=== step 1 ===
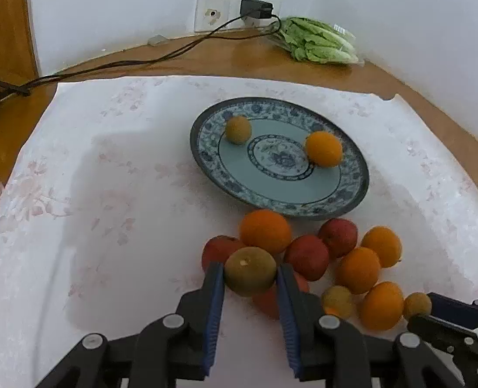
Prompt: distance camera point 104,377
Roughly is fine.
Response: about 0.06 meters

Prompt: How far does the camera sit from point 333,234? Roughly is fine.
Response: about 0.18 meters

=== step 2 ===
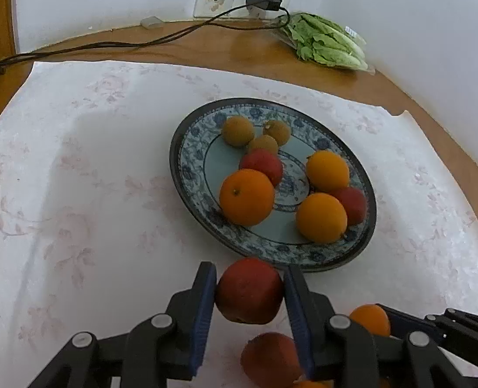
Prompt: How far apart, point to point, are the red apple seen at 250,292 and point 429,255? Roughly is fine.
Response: about 0.23 meters

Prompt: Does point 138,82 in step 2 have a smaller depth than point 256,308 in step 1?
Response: no

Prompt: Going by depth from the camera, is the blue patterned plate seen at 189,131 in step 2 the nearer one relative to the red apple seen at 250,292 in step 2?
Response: no

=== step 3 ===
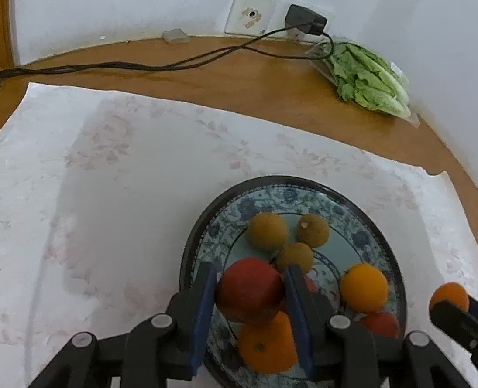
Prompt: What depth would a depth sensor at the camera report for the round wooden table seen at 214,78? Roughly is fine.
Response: about 0.31 meters

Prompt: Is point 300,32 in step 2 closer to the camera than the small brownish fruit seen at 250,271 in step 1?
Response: no

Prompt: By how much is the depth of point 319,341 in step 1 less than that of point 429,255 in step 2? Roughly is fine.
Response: 0.15 meters

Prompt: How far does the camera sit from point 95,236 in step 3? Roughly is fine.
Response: about 0.15 meters

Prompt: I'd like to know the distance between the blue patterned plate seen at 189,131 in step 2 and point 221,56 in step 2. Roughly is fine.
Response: about 0.21 meters

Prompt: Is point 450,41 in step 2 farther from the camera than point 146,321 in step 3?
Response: yes

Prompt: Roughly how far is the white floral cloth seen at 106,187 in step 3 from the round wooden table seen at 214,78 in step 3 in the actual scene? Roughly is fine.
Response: about 0.20 meters

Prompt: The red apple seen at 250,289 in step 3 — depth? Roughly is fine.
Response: about 0.11 meters

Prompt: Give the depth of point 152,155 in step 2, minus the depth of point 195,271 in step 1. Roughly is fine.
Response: 0.03 meters

